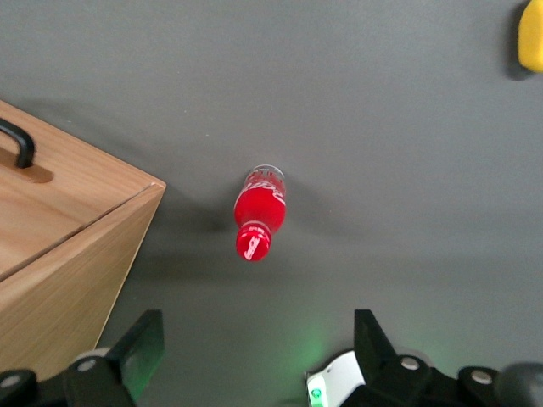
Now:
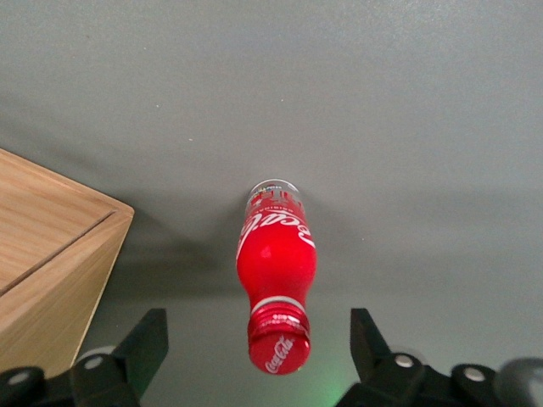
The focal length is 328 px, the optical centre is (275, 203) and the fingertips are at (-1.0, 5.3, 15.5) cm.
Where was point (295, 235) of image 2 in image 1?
[271, 194]
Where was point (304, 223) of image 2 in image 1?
[278, 189]
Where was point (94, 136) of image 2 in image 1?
[141, 132]
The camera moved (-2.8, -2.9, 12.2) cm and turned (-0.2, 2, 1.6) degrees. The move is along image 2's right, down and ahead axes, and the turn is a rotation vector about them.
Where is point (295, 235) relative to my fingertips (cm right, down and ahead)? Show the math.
Same point in image 1: (271, 194)
Lens distortion: small
Without the rotation = (271, 194) rotated by (0.2, -2, -1.6) degrees = (259, 193)
Shift in y = 193 - 235 = -42 px
Pixels from centre = 193 - 203 = -10 px
Depth = (focal length × move down - pixels from centre × move ahead) / shift = (328 × (-2.9) - (-10) × 12.2) / (-42) = (-951.2 - (-122)) / (-42) = -829.2 / (-42) = 19.7 cm
Right of the camera = (x - centre x) × depth / focal length = (295 - 275) × 19.7 / 328 = 1.2 cm
Down from the camera = (y - centre y) × depth / focal length = (235 - 203) × 19.7 / 328 = 1.9 cm
Offset = (right, down, depth) - fingertips = (1.2, 1.9, 19.7) - (-1.0, 5.3, 15.5) = (2.2, -3.4, 4.2) cm
Is that point where the fingertips would close? no
